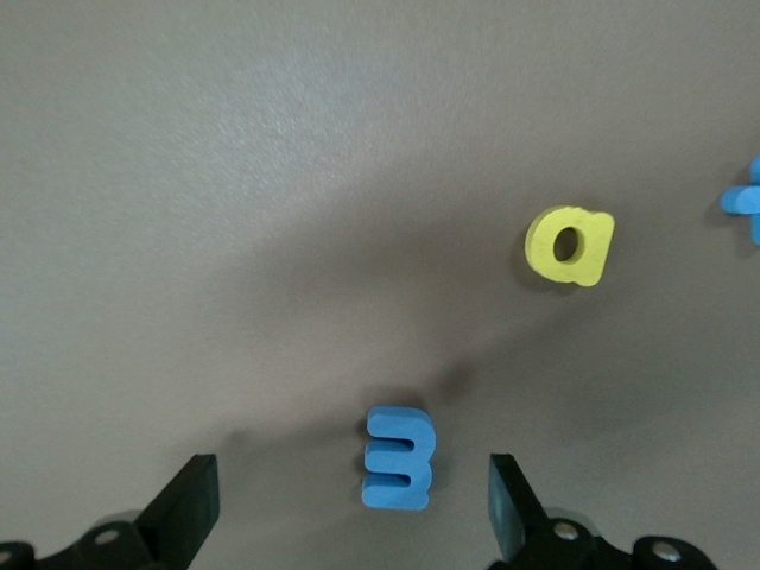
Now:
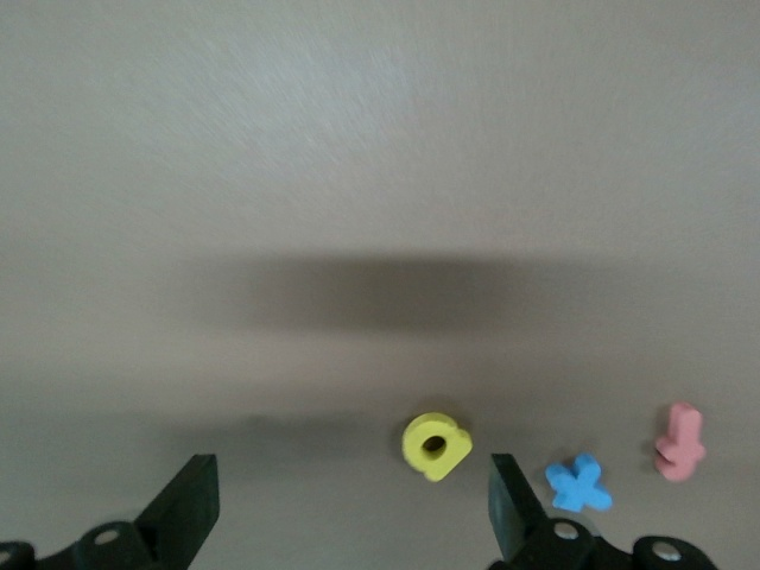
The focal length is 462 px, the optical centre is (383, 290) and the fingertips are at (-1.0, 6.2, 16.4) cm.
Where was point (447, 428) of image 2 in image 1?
[570, 212]
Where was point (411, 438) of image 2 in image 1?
[536, 249]
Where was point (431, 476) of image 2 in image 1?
[586, 281]
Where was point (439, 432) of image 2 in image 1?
[566, 222]
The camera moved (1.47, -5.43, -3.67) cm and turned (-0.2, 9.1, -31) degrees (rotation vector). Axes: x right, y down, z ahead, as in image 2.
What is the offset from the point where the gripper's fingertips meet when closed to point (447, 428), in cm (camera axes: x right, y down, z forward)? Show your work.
Same point in image 1: (570, 212)
Lens distortion: small
With the camera's turn undone = (570, 212) rotated by (0.2, -9.1, 31) degrees = (505, 298)
Shift in y = 298 − 428 = -130 px
Pixels from centre = 298 − 290 = 8 px
Depth = (focal length × move down − pixels from centre × move ahead) ÷ shift = (462 × (-5.43) − 8 × (-3.67)) ÷ (-130) = (-2508.66 − (-29.36)) ÷ (-130) = -2479.3 ÷ (-130) = 19.1 cm
Right of the camera = (x − centre x) × depth ÷ focal length = (447 − 383) × 19.1 ÷ 462 = 2.6 cm
Down from the camera = (y − centre y) × depth ÷ focal length = (428 − 290) × 19.1 ÷ 462 = 5.7 cm
From the fingertips = (right, down, depth) − fingertips = (2.6, 5.7, 19.1) − (-1.0, 6.2, 16.4) = (3.6, -0.5, 2.7) cm
Between the fingers? no
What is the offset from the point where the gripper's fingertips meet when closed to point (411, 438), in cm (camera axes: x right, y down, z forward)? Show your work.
Same point in image 1: (536, 249)
Lens distortion: small
With the camera's turn undone = (536, 249) rotated by (0.2, -9.1, 31) degrees = (461, 312)
Shift in y = 312 − 438 = -126 px
Pixels from centre = 312 − 290 = 22 px
Depth = (focal length × move down − pixels from centre × move ahead) ÷ shift = (462 × (-5.43) − 22 × (-3.67)) ÷ (-126) = (-2508.66 − (-80.74)) ÷ (-126) = -2427.92 ÷ (-126) = 19.3 cm
Right of the camera = (x − centre x) × depth ÷ focal length = (411 − 383) × 19.3 ÷ 462 = 1.2 cm
Down from the camera = (y − centre y) × depth ÷ focal length = (438 − 290) × 19.3 ÷ 462 = 6.2 cm
From the fingertips = (right, down, depth) − fingertips = (1.2, 6.2, 19.3) − (-1.0, 6.2, 16.4) = (2.2, 0.0, 2.9) cm
Between the fingers? no
